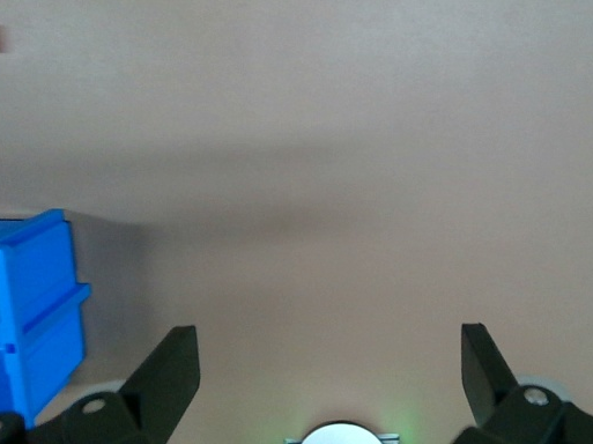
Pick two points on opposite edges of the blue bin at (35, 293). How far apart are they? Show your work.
Actual size ≈ 25.2 cm
Edges: (38, 215), (38, 413)
Size in pixels = 413 - 215 = 198 px
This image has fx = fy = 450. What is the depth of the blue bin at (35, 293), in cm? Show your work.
Distance = focal length * actual size / size in pixels = 450 * 25.2 / 198 = 57.3 cm
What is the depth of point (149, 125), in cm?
62.3
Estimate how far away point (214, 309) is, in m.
0.677
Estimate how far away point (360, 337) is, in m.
0.686
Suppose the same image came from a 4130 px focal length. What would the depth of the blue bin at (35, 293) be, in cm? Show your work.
Distance = focal length * actual size / size in pixels = 4130 * 25.2 / 198 = 525.6 cm
